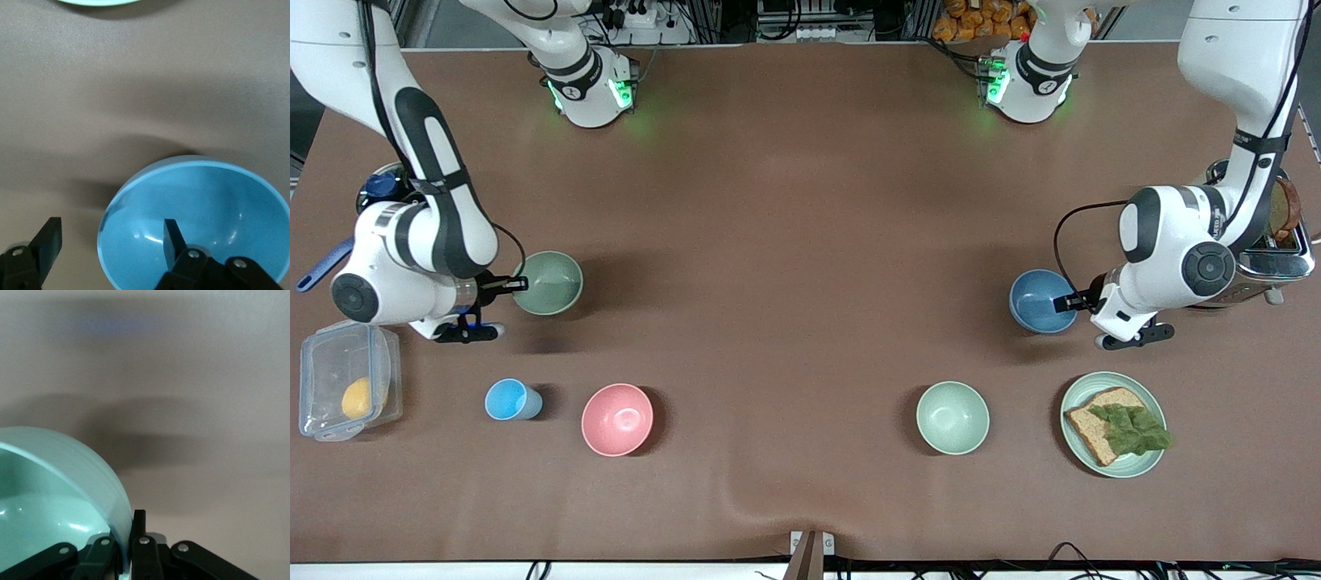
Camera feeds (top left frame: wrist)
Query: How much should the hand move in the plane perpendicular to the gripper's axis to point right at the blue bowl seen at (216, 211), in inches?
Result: 3.5 inches to the right, 0.1 inches up.
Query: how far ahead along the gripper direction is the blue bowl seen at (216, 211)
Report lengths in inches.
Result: 1.6 inches.
